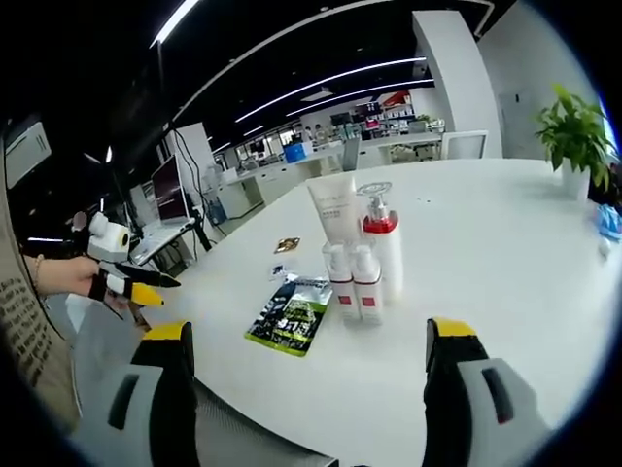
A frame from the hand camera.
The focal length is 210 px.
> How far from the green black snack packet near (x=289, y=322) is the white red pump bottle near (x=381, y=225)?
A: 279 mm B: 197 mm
B: 197 mm
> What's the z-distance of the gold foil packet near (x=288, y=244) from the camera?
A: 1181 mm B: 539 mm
B: 539 mm
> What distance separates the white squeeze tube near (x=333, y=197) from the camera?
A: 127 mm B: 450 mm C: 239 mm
C: 239 mm
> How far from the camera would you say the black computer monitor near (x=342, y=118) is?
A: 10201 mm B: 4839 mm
B: 4839 mm
